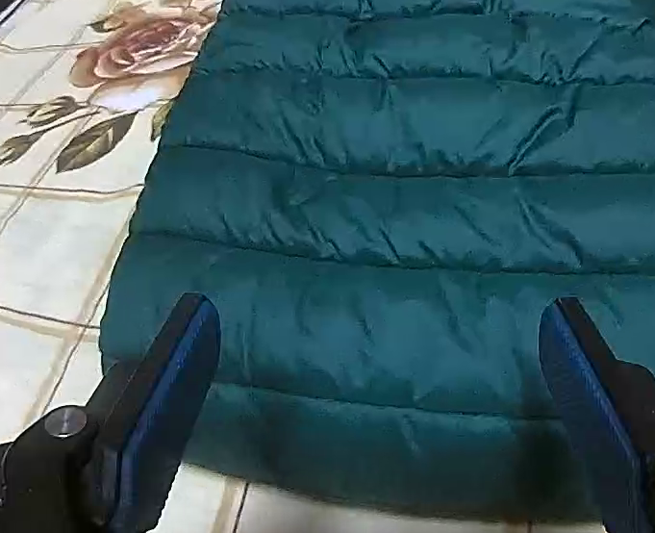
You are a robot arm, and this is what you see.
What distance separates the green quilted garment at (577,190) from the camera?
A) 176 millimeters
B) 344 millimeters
A
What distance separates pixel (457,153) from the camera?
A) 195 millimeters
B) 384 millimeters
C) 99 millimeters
A
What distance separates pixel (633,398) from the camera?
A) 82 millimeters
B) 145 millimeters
A
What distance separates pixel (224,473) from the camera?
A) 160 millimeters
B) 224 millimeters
B
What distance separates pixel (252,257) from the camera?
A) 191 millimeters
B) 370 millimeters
A
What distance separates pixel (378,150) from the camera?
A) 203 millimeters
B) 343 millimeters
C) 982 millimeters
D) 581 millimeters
A
